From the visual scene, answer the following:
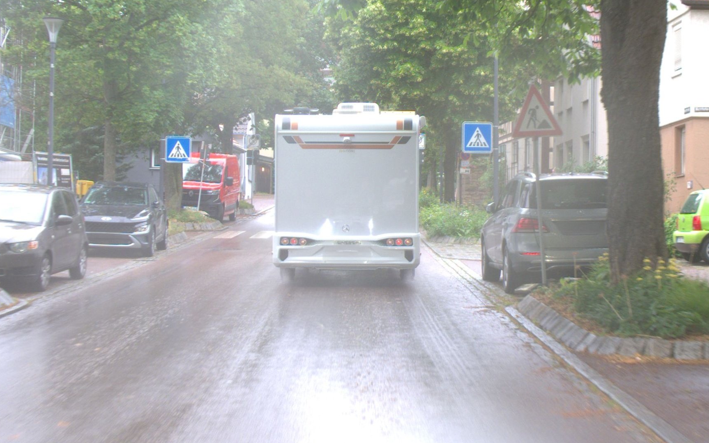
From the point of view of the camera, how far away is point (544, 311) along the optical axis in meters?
16.6

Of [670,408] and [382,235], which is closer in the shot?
[670,408]

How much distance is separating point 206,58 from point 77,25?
4580mm

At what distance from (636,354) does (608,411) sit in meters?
2.59

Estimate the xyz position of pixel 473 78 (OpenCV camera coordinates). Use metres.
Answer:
(3.86, -4.62, 45.73)

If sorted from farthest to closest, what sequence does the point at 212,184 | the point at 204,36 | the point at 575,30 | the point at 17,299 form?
the point at 212,184 → the point at 204,36 → the point at 575,30 → the point at 17,299

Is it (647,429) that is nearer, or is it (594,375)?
(647,429)

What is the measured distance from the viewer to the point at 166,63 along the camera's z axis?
3232cm

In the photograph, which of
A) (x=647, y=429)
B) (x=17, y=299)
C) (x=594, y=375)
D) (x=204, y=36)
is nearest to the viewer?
(x=647, y=429)

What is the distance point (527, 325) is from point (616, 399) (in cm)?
562

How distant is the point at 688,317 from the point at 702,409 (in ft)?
10.7

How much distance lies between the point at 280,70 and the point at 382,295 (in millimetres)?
24323

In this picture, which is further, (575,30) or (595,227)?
(575,30)

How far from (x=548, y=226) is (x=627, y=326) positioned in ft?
21.7

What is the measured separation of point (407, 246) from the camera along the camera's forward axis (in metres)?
20.8

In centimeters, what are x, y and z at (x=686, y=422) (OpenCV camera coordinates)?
(217, 130, 921)

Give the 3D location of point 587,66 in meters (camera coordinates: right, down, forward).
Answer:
(3.18, -2.10, 19.23)

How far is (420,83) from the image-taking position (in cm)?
4788

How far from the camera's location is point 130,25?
3291cm

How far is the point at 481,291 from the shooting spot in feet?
67.1

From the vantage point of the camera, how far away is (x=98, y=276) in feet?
78.6

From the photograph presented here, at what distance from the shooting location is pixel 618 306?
1385 cm

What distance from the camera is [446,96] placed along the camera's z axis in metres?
46.1
